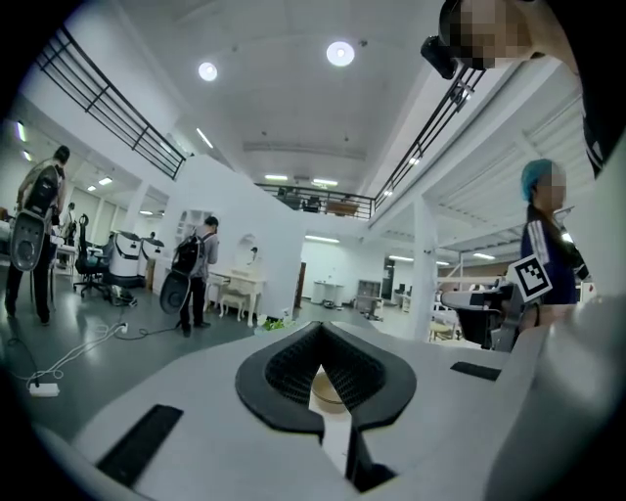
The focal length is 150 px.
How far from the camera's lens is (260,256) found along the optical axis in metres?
2.68

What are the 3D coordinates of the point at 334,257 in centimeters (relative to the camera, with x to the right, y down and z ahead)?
(57.0, 27.7, 487.5)

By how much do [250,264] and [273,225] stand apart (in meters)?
0.87

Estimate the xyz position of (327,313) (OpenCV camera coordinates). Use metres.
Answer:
(0.270, 1.683, 3.691)

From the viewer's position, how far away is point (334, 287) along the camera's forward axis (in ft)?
15.29

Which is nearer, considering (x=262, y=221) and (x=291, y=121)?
(x=262, y=221)

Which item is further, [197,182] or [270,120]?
[270,120]

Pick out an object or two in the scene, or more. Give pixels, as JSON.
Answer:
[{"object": "bowl", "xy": [327, 392]}]

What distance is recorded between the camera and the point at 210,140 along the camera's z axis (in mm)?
3575

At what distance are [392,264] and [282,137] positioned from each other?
236.87 inches

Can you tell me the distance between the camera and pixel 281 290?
102.62 inches

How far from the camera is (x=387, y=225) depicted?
11.271ft

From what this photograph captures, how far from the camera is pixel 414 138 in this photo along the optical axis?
288.6 centimetres

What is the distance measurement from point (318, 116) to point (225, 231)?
4.24 meters

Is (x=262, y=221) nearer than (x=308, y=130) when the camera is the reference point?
Yes

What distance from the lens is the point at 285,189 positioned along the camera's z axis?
15.766ft

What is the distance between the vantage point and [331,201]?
15.140ft

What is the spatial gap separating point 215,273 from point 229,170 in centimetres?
239.8
